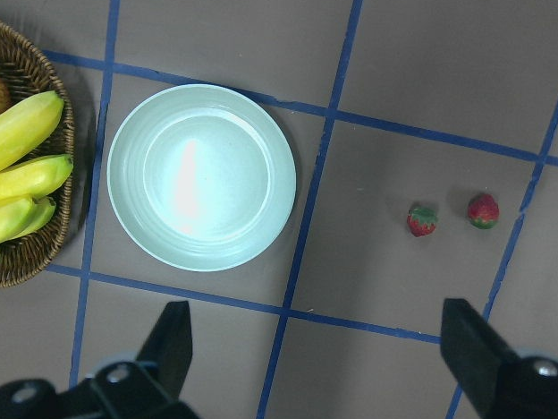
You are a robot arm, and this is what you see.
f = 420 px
**Tell me how far into the scene the surface at [420, 62] sits, measured from the camera. Answer in a sentence.**
It's roughly 433 millimeters from the lens.

**Camera-to-surface at [41, 29] range? Answer in a sentence.**
I'd say 428 millimeters.

**i need the depth for the surface at [240, 371]
Tell me briefly.**
About 518 millimeters.

**Please give distance of the surface at [520, 97] from the surface at [240, 371]. Tell me briefly.**
Best guess: 448 millimeters.

**How far off is the surface at [41, 29] from the surface at [89, 168]? Answer in a sentence.**
The distance is about 147 millimeters.

